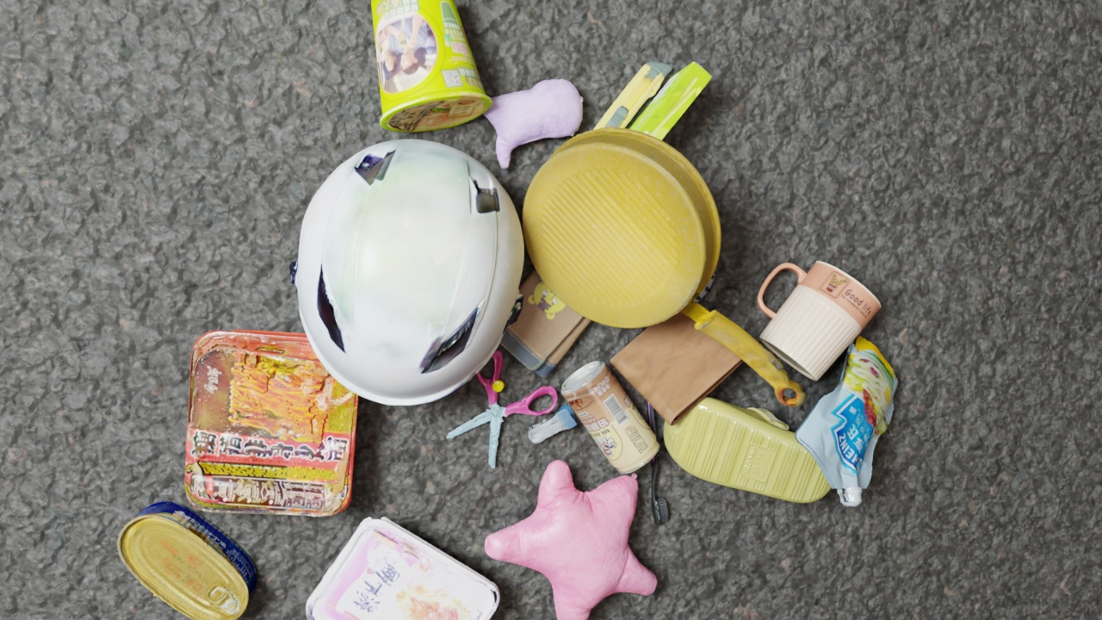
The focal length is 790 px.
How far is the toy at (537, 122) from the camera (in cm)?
82.5
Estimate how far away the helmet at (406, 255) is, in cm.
74.2
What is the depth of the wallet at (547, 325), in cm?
85.5
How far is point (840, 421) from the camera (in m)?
0.827
